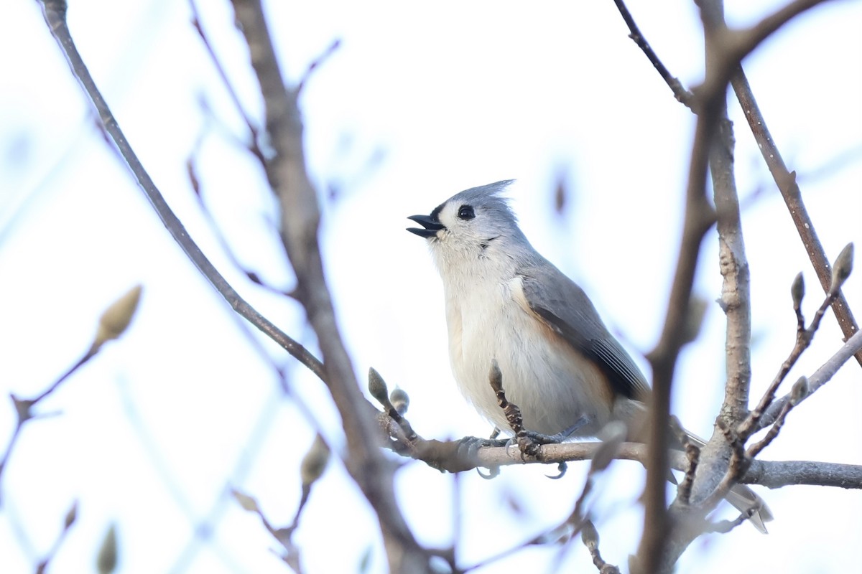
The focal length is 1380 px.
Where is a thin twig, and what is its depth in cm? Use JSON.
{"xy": [784, 367], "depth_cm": 41.9}
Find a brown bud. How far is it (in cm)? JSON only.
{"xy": [116, 318], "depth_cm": 40.9}
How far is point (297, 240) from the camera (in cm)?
34.8
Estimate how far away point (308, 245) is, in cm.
34.7
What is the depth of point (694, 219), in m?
0.317
